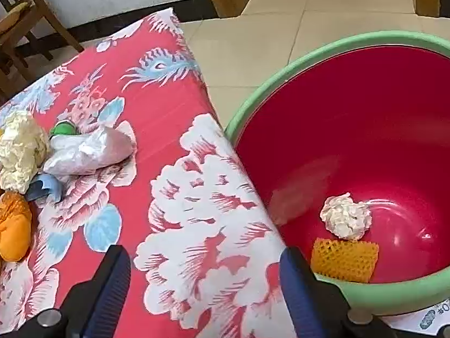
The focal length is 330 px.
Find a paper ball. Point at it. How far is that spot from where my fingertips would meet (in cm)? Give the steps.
Where the fingertips would meet: pixel (208, 260), depth ≈ 12.9 cm
Paper ball: pixel (344, 215), depth ≈ 40.4 cm
Forward = object depth - fingertip depth = 40.4 - 12.9 = 27.5 cm
Right of the fingertips ≈ 17.9 cm
Down from the fingertips ≈ 2.5 cm
Distance = √(forward² + right² + down²) = √(27.5² + 17.9² + 2.5²) = 32.9 cm
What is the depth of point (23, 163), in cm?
24.6
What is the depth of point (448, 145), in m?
0.278
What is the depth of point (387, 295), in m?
0.148
